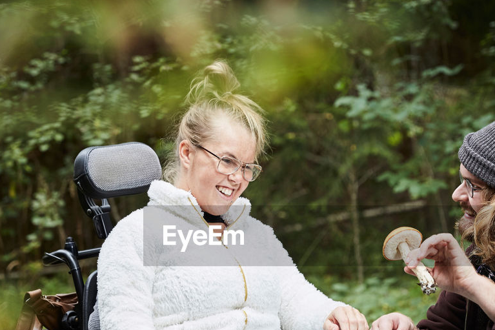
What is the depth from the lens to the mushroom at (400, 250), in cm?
195.0
